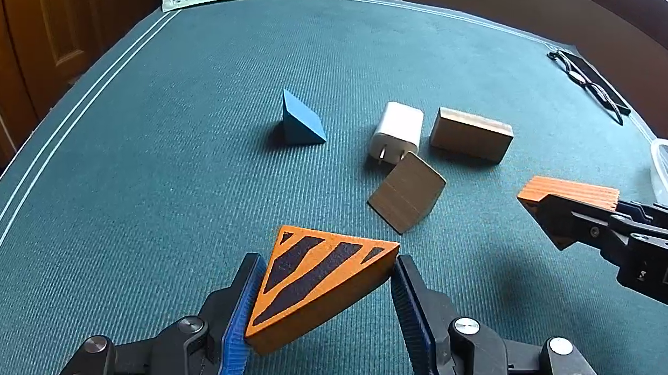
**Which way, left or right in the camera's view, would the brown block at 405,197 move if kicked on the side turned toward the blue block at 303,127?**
right

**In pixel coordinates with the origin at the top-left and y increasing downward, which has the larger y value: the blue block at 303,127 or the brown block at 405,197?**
the brown block

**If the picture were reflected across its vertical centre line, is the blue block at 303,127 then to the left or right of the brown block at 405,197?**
right

